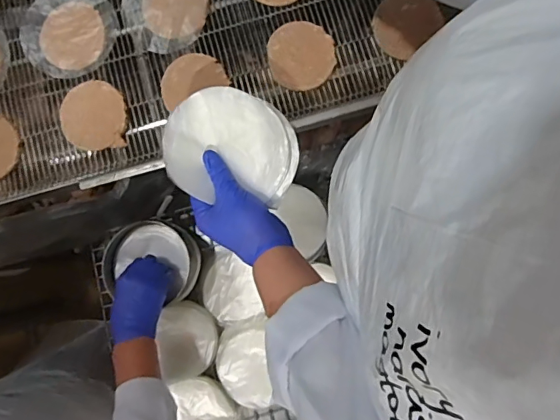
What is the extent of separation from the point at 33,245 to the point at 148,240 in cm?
26.3

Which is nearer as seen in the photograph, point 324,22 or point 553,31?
point 553,31

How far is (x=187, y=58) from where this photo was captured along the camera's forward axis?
0.579m

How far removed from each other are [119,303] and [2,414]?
0.191 m

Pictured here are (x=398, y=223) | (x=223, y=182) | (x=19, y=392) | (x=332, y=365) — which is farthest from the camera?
(x=19, y=392)

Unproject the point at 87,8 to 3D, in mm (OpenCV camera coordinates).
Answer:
(-249, -261, 592)

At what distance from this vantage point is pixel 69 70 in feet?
1.928

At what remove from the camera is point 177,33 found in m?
0.581

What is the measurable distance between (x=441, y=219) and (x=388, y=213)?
0.172 feet

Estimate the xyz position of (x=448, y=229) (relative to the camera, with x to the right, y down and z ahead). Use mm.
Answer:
(63, 6, 182)

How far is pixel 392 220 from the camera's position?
9.12 inches

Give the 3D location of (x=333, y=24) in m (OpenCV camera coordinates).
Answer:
(0.068, -0.234, 0.578)

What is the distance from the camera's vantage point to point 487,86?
19.5 cm

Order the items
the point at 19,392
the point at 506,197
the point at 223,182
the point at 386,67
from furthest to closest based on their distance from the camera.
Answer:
the point at 19,392 → the point at 386,67 → the point at 223,182 → the point at 506,197

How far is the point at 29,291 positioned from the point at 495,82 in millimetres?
1610

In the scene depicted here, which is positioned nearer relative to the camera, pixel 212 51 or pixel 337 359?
pixel 337 359

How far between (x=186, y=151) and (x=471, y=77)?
1.150ft

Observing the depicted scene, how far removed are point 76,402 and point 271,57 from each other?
2.000ft

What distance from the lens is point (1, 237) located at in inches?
32.14

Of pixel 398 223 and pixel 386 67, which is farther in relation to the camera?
pixel 386 67

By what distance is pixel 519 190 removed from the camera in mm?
158

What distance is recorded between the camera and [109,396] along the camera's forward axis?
33.99 inches

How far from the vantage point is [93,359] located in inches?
38.99
